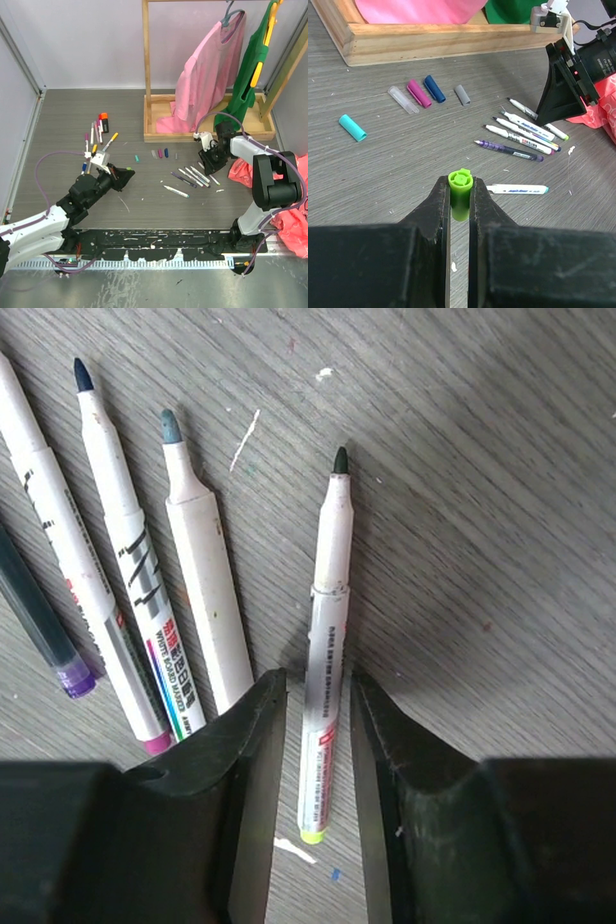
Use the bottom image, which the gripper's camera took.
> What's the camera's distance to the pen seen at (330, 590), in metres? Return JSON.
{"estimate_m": 0.128}
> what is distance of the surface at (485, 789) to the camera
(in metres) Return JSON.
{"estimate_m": 0.036}
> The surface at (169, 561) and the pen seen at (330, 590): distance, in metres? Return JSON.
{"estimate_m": 0.048}
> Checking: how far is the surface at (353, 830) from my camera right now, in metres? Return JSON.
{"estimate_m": 0.184}
